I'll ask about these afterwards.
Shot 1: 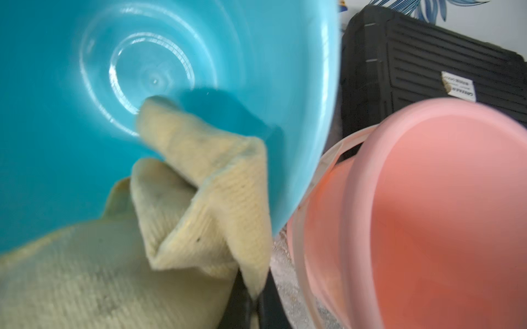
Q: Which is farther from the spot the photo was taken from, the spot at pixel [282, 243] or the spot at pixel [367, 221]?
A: spot at pixel [282, 243]
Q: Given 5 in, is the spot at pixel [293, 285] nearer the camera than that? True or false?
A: false
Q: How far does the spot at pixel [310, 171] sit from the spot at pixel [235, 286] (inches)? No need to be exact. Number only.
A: 2
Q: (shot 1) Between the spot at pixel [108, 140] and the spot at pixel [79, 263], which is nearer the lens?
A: spot at pixel [79, 263]
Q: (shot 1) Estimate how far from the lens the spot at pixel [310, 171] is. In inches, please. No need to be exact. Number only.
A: 3
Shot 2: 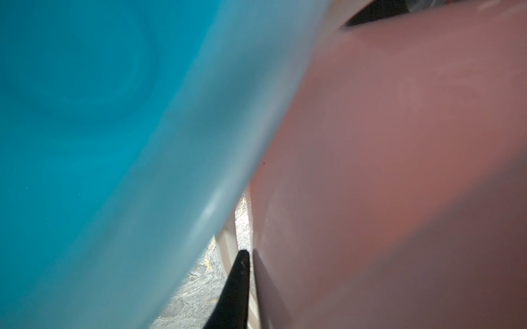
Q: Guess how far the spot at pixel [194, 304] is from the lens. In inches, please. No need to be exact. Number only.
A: 8
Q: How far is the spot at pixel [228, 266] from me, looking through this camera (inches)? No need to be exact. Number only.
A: 8
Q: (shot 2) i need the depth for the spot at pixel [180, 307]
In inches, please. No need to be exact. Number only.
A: 8
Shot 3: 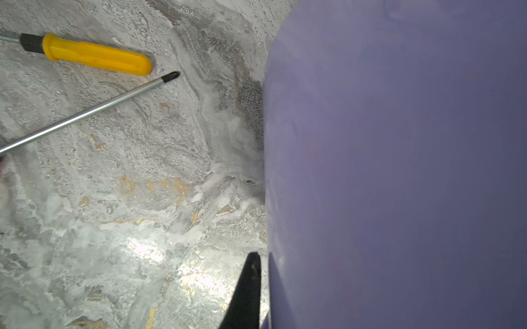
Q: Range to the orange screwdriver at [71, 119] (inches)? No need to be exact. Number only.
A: 6
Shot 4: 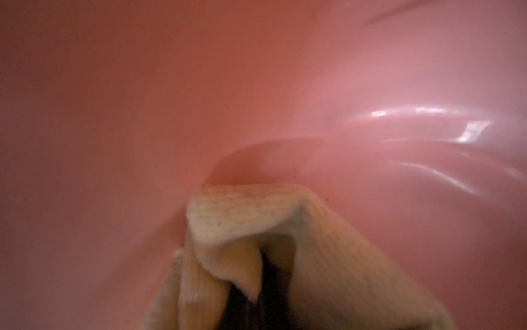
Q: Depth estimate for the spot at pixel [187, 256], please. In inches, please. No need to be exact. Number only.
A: 3
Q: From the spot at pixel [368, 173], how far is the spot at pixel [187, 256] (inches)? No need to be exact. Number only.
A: 3
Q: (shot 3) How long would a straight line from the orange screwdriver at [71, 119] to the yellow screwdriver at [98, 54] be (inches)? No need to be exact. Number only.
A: 2
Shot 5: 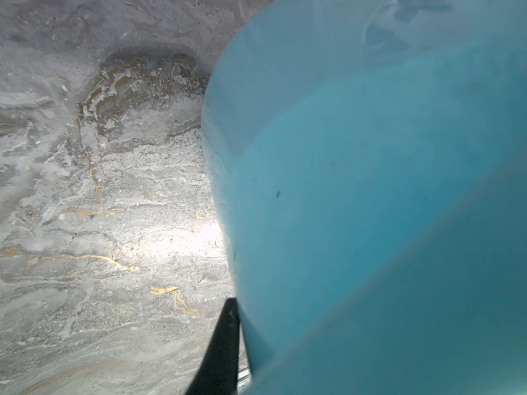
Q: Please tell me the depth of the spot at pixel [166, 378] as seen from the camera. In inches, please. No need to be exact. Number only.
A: 10
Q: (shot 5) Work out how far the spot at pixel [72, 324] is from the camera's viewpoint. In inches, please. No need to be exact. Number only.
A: 8
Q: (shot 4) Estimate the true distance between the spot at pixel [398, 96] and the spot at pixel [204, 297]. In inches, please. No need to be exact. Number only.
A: 4
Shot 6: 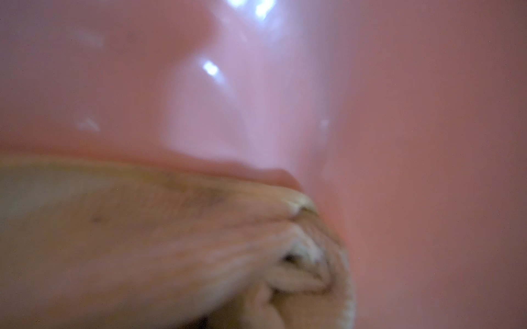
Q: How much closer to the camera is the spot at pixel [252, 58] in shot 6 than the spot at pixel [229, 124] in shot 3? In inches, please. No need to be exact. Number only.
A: 5
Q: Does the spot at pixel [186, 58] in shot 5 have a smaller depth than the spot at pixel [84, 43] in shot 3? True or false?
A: false
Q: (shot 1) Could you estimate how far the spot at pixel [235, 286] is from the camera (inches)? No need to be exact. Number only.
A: 3
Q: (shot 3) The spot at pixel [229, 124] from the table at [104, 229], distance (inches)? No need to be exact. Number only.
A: 5
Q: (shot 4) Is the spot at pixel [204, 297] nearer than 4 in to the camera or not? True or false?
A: true
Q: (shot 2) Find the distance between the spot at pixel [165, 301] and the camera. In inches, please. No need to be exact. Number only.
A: 8
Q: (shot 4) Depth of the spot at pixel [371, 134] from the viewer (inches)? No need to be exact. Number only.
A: 3
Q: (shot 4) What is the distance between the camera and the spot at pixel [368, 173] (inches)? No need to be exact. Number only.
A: 3
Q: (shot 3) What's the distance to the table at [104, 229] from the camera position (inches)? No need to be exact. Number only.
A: 7
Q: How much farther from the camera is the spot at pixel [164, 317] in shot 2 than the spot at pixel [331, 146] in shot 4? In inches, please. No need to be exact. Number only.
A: 5
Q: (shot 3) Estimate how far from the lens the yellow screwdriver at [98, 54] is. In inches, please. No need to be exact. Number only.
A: 6
